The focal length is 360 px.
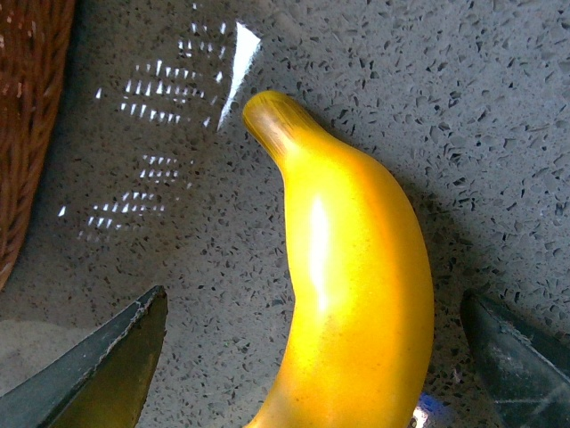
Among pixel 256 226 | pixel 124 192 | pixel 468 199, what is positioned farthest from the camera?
pixel 124 192

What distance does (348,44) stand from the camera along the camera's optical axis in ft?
0.359

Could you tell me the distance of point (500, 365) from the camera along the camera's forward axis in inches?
3.28

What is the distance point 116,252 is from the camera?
15.6 centimetres

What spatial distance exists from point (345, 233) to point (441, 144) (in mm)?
44

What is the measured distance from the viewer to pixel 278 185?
12.3 cm

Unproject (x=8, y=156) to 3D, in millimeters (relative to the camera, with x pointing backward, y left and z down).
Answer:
(-142, 112, -25)

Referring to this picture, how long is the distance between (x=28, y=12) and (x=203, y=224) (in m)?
0.097

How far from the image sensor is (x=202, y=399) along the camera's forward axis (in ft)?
0.477

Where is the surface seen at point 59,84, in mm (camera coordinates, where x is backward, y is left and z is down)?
(-149, 96, -57)

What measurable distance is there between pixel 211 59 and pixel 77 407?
113 mm

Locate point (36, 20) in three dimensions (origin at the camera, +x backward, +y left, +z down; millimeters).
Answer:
(-129, 92, -72)

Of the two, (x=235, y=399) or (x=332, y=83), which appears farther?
(x=235, y=399)

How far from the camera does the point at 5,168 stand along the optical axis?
0.144 metres

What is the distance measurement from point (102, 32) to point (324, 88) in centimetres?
10.0

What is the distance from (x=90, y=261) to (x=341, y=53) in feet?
0.457

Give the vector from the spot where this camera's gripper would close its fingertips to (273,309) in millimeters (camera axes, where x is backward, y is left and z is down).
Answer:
(-28, 12, 11)

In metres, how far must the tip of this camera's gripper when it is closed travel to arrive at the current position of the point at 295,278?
0.011

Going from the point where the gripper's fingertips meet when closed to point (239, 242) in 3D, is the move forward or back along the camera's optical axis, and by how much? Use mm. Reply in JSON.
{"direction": "forward", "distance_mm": 31}

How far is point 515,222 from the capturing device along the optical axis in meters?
0.097

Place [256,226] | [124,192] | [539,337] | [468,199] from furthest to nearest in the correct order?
[124,192], [256,226], [468,199], [539,337]

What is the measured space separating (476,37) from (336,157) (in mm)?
52

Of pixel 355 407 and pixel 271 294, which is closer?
pixel 355 407

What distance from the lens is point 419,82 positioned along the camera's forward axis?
10.3 cm

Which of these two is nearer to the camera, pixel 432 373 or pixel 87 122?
pixel 432 373

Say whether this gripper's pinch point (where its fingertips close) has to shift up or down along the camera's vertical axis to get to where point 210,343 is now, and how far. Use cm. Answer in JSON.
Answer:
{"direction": "down", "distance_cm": 2.8}

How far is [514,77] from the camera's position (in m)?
0.094
